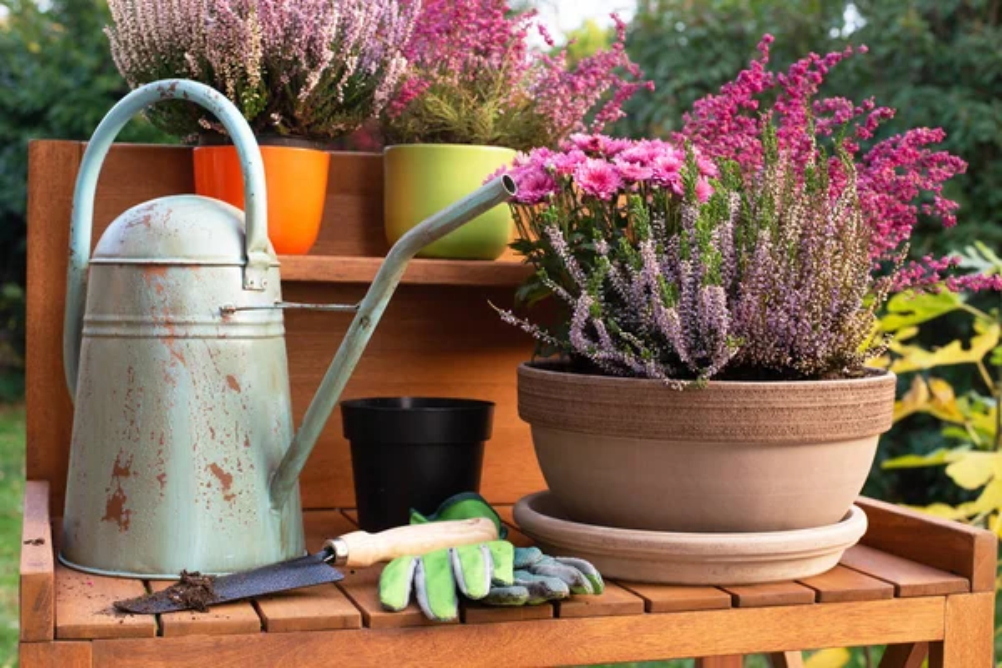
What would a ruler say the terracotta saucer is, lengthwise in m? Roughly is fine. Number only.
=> 0.3
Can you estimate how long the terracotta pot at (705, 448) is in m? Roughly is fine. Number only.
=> 0.3
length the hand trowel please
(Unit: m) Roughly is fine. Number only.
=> 0.3
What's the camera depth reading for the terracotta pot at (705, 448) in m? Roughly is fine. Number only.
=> 1.4
